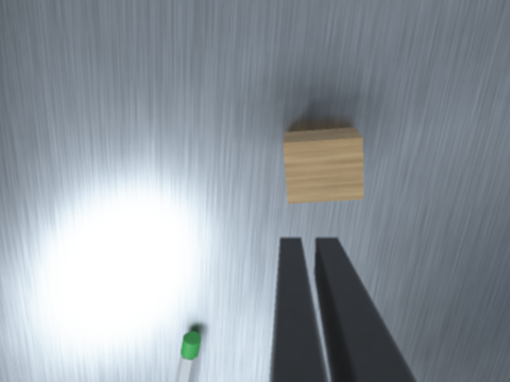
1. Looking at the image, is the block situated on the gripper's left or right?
Right.
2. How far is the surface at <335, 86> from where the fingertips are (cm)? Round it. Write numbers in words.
Ten centimetres.
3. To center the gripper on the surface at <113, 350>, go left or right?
Left.
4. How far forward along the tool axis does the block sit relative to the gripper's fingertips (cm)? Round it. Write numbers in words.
Six centimetres.
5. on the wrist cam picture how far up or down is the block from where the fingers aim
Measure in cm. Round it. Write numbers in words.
Up by one centimetre.
